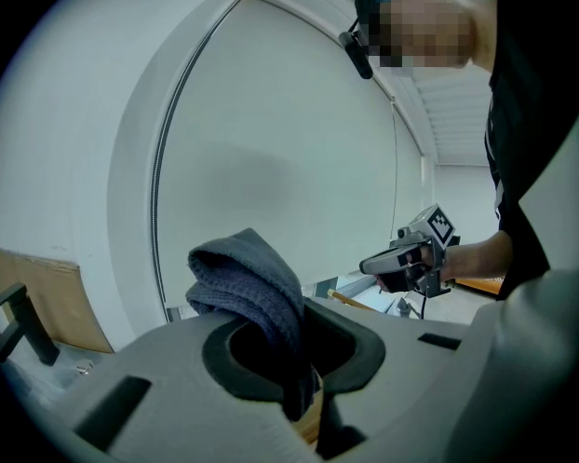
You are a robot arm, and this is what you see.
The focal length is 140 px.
From the viewpoint of this photo, the spot at pixel <272, 188> is 0.537 m away.
The spot at pixel <203, 279> has a depth from the camera of 0.080 m.
Judging by eye, the spot at pixel <343, 231> is 0.811 m from the camera.
The z-distance from the camera to the spot at pixel <329, 267> is 0.791 m.
